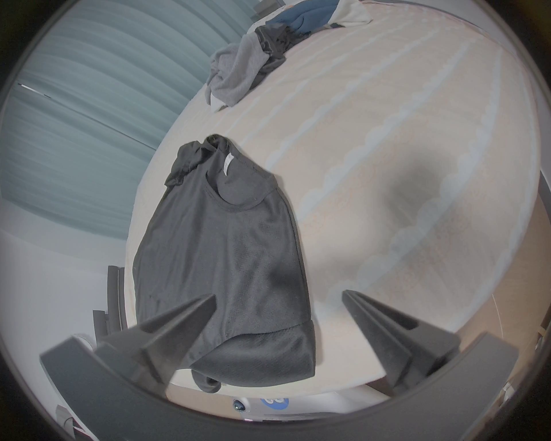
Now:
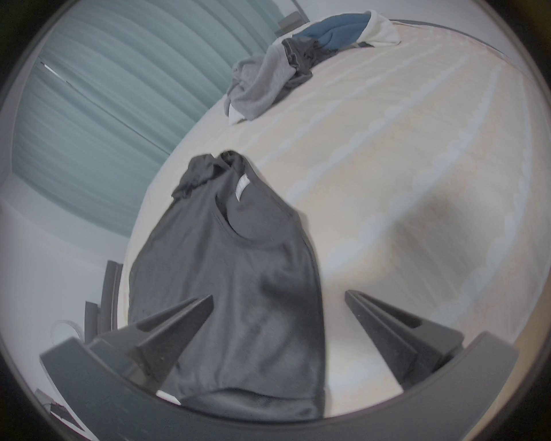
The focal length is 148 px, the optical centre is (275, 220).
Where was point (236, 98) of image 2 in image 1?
[216, 87]
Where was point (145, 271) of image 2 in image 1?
[148, 260]
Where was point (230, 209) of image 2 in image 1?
[219, 184]
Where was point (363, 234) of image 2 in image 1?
[326, 182]
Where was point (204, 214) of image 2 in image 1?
[197, 193]
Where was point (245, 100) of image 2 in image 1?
[224, 88]
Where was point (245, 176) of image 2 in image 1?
[230, 154]
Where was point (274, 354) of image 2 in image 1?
[265, 293]
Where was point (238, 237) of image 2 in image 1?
[228, 204]
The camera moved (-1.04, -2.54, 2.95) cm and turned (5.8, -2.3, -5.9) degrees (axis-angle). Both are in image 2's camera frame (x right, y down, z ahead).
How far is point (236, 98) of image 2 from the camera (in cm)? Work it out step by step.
Same point in image 1: (216, 87)
Lens distortion: too large to triangulate
Depth by eye ≈ 24.6 cm
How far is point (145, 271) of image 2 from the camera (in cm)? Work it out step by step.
Same point in image 1: (148, 260)
Lens distortion: too large to triangulate
Depth by eye ≈ 30.5 cm
